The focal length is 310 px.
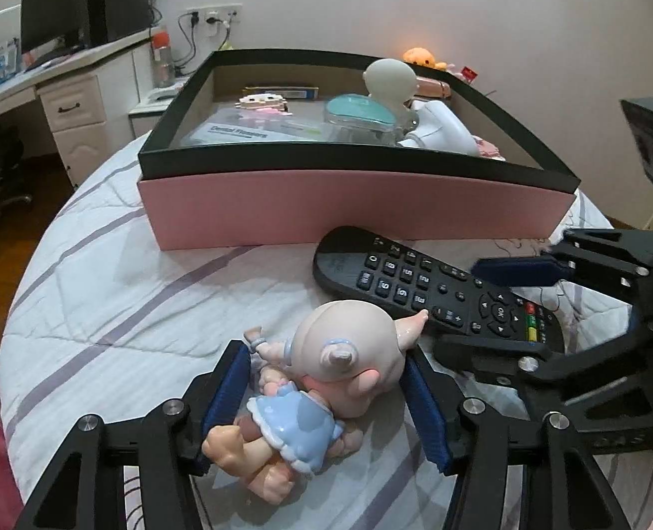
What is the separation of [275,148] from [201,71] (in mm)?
172

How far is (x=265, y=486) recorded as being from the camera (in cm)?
6.9

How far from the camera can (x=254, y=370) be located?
0.372ft

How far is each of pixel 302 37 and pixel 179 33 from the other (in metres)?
0.545

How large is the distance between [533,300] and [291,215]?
0.152m

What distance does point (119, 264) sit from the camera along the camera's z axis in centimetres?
13.5

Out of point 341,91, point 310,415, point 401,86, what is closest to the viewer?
point 310,415

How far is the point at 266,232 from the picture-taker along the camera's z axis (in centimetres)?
15.4

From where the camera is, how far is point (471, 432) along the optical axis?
66 mm

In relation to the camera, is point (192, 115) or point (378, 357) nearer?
point (378, 357)

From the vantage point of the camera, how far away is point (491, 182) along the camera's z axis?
0.493 feet

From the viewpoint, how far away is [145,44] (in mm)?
822

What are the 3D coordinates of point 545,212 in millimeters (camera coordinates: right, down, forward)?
(157, -38, 178)

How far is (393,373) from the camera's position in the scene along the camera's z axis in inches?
3.69

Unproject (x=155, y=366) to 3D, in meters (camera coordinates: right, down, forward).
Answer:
(-0.069, 0.041, 0.107)

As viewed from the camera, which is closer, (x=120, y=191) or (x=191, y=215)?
(x=191, y=215)

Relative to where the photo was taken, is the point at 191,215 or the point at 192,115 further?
the point at 192,115

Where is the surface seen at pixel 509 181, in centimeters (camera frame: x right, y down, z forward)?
(10.7, -4.9, 15.2)

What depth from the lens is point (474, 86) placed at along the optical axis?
115.6 centimetres

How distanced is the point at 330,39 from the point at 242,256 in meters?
1.291

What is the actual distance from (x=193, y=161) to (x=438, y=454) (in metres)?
0.138

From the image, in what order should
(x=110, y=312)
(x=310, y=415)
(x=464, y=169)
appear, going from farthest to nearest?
(x=464, y=169), (x=110, y=312), (x=310, y=415)

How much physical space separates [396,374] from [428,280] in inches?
2.33
